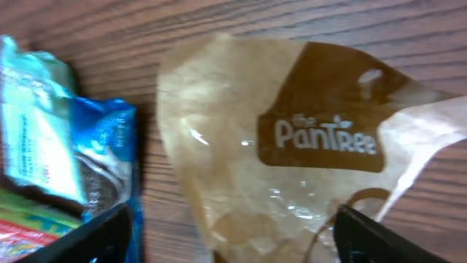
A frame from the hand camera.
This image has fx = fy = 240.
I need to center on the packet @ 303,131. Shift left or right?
Hmm, right.
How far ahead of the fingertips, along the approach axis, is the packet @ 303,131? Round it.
About 0.07 m, forward only.
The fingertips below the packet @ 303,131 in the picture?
Yes.
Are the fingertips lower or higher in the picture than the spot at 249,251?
In the picture, the fingertips appear higher than the spot at 249,251.
